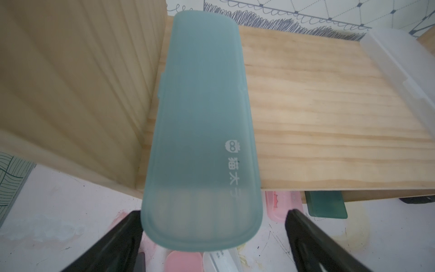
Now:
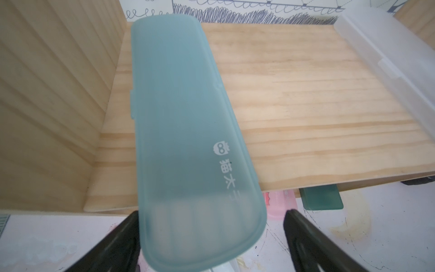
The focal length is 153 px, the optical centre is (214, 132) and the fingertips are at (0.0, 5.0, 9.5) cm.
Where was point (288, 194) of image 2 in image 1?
[296, 199]
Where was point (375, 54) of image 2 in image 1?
[400, 74]
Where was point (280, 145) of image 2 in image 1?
[312, 149]
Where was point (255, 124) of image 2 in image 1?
[288, 126]
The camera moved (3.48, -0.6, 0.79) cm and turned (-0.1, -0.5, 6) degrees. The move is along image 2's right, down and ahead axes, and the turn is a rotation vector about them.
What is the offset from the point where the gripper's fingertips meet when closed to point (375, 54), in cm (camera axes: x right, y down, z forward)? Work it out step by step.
Same point in image 1: (400, 74)
Lens distortion: small
With the camera's turn undone = (400, 74) rotated by (0.1, 0.5, -6) degrees = (396, 54)
Shift in x = 396 − 375 = 21 px
Pixels from centre = 396 − 214 = 182 px
Depth = (focal length × move right − pixels from centre × move ahead) ÷ shift = (153 × 3.48 − 182 × 0.79) ÷ 21 = (532.44 − 143.78) ÷ 21 = 388.66 ÷ 21 = 18.5 cm
Right of the camera ≈ 19.5 cm
Down from the camera ≈ -8.9 cm
From the fingertips = (right, down, depth) − fingertips = (19.5, -8.9, 18.5) − (0.0, 5.0, 9.5) = (19.5, -13.9, 9.0) cm
Is that point where the fingertips would close? no
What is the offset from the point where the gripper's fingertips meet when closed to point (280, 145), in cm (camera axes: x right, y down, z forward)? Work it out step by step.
Same point in image 1: (312, 149)
Lens distortion: small
With the camera's turn undone = (312, 149) rotated by (0.1, 0.5, -6) degrees = (315, 138)
Shift in x = 315 − 280 = 35 px
Pixels from centre = 315 − 214 = 101 px
Depth = (focal length × move right − pixels from centre × move ahead) ÷ shift = (153 × 3.48 − 101 × 0.79) ÷ 35 = (532.44 − 79.79) ÷ 35 = 452.65 ÷ 35 = 12.9 cm
Right of the camera = (x − centre x) × depth ÷ focal length = (280 − 214) × 12.9 ÷ 153 = 5.6 cm
Down from the camera = (y − centre y) × depth ÷ focal length = (145 − 132) × 12.9 ÷ 153 = 1.1 cm
From the fingertips = (right, down, depth) − fingertips = (5.6, 1.1, 12.9) − (0.0, 5.0, 9.5) = (5.6, -3.9, 3.4) cm
Is that point where the fingertips would close? no
